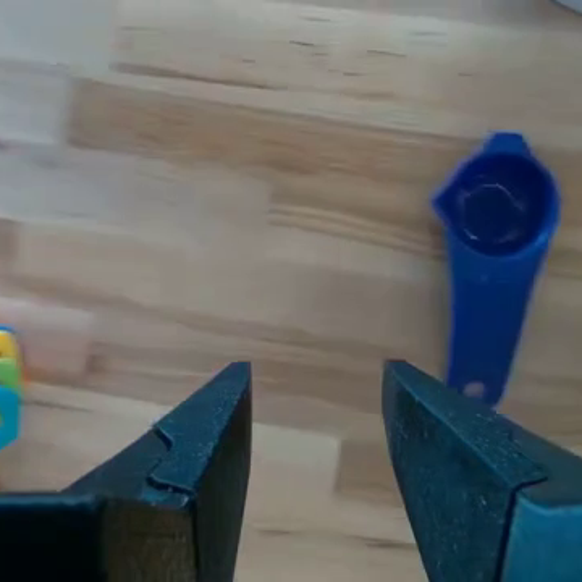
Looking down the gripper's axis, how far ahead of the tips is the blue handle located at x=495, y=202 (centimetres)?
16.1 centimetres
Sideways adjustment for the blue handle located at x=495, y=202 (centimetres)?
Right by 9.9 centimetres
